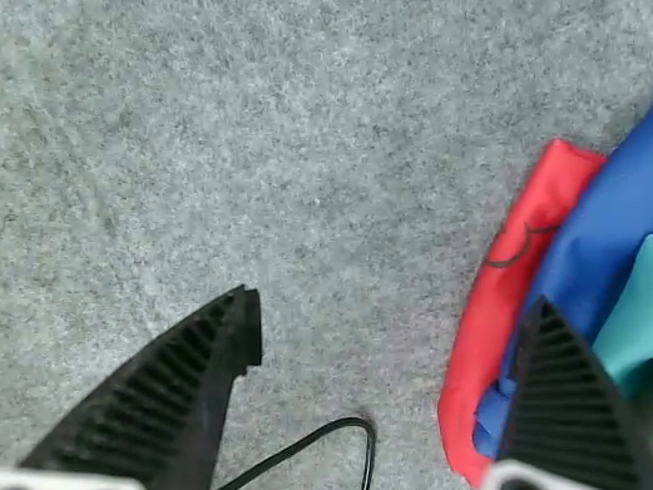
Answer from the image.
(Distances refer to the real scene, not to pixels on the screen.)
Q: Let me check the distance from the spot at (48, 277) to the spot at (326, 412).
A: 0.132 m.
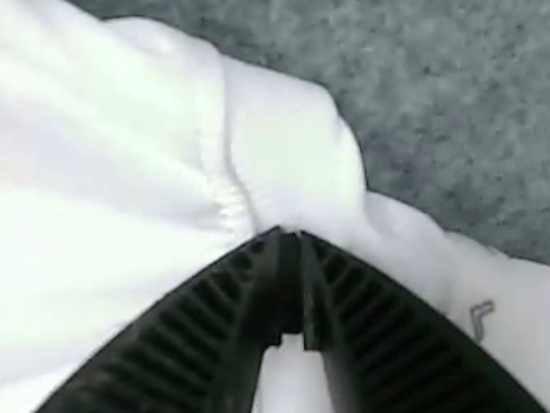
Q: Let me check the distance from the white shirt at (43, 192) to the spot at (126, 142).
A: 0.015 m.
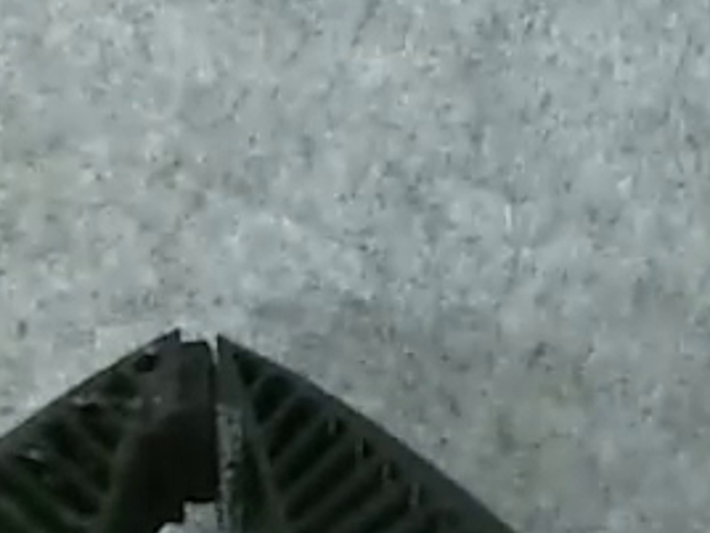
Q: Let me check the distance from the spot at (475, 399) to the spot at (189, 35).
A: 0.058 m.
